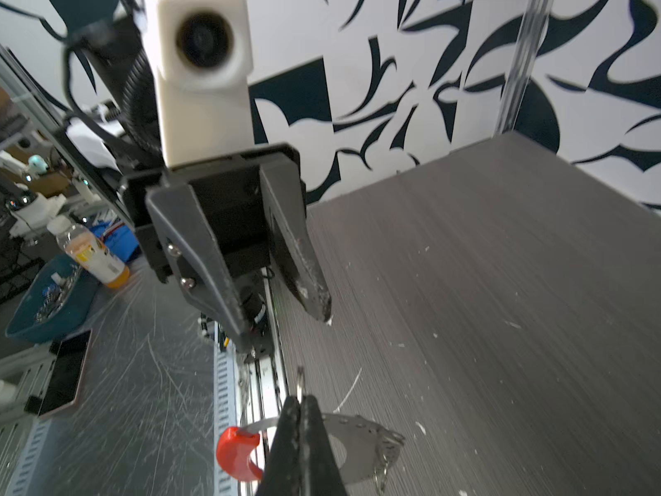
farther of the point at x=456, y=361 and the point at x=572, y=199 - the point at x=572, y=199
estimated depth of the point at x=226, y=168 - 14.4 centimetres
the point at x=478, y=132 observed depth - 84.8 centimetres
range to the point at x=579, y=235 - 56.1 centimetres
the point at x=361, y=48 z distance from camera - 60.7 centimetres
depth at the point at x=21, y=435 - 45.8 centimetres
